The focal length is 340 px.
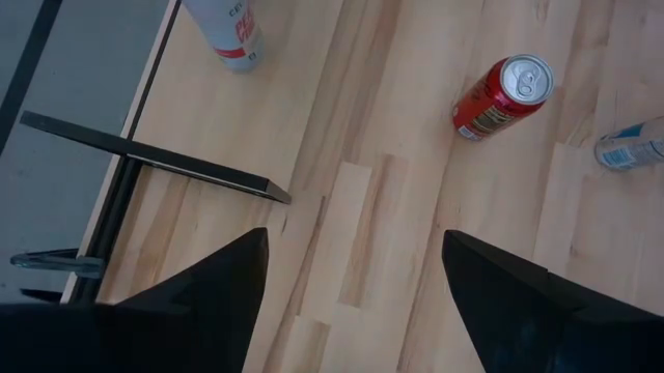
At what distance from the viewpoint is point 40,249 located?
1234 mm

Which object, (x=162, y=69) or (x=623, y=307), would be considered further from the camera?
(x=162, y=69)

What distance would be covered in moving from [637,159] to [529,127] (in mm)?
122

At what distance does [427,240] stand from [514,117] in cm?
17.8

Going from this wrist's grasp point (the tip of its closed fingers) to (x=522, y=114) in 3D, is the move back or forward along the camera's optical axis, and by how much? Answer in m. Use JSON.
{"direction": "forward", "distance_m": 0.236}

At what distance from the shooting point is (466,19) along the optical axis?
0.472 meters

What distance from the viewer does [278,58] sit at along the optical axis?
1.351 ft

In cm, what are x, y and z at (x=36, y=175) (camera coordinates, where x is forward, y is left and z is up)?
(126.4, 113.2, 5.5)

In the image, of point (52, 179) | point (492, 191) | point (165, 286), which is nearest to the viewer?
point (165, 286)

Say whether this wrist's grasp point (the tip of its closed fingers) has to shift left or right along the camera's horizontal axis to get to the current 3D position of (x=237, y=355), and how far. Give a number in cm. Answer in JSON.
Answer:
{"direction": "left", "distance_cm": 3.2}

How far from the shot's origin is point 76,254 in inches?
16.91

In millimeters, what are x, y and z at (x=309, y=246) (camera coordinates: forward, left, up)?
(431, 31, -72)

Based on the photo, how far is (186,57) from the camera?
0.409 meters

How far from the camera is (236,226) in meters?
0.431

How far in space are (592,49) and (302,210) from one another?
1.535ft

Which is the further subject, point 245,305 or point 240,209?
point 240,209

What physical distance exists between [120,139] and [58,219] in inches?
52.11

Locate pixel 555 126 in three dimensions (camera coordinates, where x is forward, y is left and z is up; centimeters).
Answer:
(45.6, -30.3, 8.7)

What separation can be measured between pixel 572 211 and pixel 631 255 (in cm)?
9.5

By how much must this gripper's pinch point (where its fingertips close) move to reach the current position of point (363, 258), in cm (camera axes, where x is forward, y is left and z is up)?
(32.1, -2.7, -6.9)

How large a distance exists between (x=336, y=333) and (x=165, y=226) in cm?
25.7

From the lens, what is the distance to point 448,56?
0.465m

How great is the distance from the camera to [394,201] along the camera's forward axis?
44.0 centimetres

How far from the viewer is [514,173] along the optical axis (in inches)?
17.60

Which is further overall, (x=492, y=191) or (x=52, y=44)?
(x=52, y=44)

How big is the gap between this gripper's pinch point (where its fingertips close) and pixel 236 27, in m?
0.294

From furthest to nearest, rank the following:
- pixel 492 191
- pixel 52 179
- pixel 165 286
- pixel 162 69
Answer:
pixel 52 179 > pixel 492 191 > pixel 162 69 > pixel 165 286
